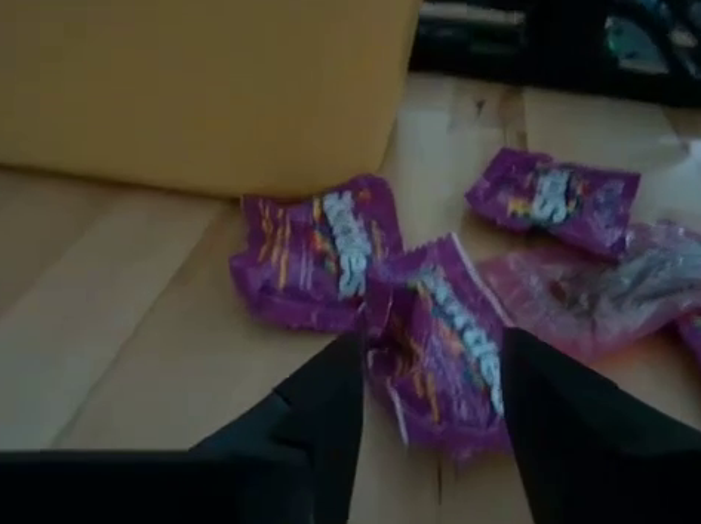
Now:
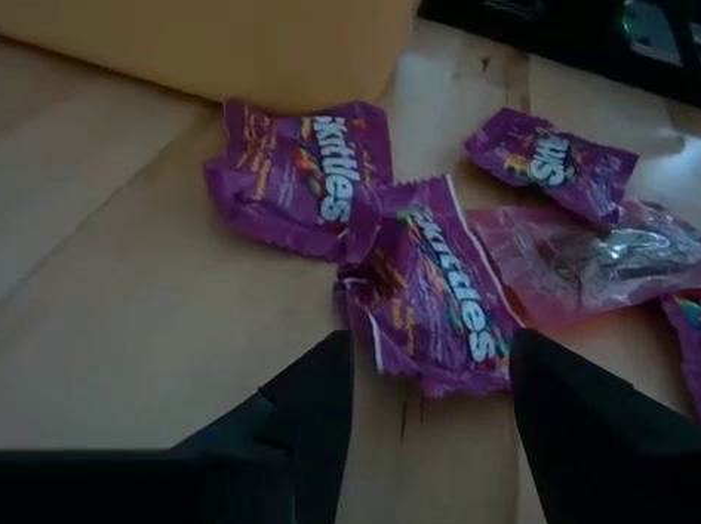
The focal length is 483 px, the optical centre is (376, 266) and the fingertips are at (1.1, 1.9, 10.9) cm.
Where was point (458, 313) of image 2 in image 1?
[477, 369]
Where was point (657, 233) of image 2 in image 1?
[668, 251]
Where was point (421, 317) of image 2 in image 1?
[441, 381]
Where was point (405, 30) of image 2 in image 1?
[396, 90]
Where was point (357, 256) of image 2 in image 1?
[377, 328]
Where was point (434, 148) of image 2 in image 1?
[441, 204]
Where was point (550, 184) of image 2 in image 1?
[553, 223]
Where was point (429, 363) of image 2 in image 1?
[454, 425]
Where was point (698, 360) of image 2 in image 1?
out of view
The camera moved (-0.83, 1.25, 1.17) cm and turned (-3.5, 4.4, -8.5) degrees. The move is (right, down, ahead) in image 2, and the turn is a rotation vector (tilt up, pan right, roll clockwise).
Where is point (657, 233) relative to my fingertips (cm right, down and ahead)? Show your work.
Match in image 1: (668, 251)
Lens distortion: small
Corrected for the turn = (668, 251) rotated by (3.5, -4.4, 8.5) degrees = (621, 262)
Disparity in x = 621 - 657 = -36 px
Pixels from centre = 621 - 376 = 245 px
Depth = (focal length × move right - pixels from centre × move ahead) / disparity = (483 × (-0.83) - 245 × 1.17) / (-36) = (-400.89 - 286.65) / (-36) = -687.54 / (-36) = 19.1 cm
Right of the camera = (x - centre x) × depth / focal length = (657 - 376) × 19.1 / 483 = 11.1 cm
Down from the camera = (y - centre y) × depth / focal length = (233 - 266) × 19.1 / 483 = -1.3 cm
Offset = (right, down, depth) - fingertips = (11.1, -1.3, 19.1) - (1.1, 1.9, 10.9) = (10.0, -3.2, 8.2) cm
Between the fingers? no
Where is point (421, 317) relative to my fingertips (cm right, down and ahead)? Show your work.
Match in image 1: (441, 381)
Lens distortion: small
Corrected for the turn = (441, 381) rotated by (3.5, -4.4, 8.5) degrees = (388, 355)
Disparity in y = 355 - 317 = 38 px
Pixels from centre = 355 - 266 = 89 px
Depth = (focal length × move down - pixels from centre × move ahead) / disparity = (483 × 1.25 - 89 × 1.17) / 38 = (603.75 - 104.13) / 38 = 499.62 / 38 = 13.1 cm
Right of the camera = (x - centre x) × depth / focal length = (421 - 376) × 13.1 / 483 = 1.2 cm
Down from the camera = (y - centre y) × depth / focal length = (317 - 266) × 13.1 / 483 = 1.4 cm
Offset = (right, down, depth) - fingertips = (1.2, 1.4, 13.1) - (1.1, 1.9, 10.9) = (0.1, -0.5, 2.2) cm
Between the fingers? no
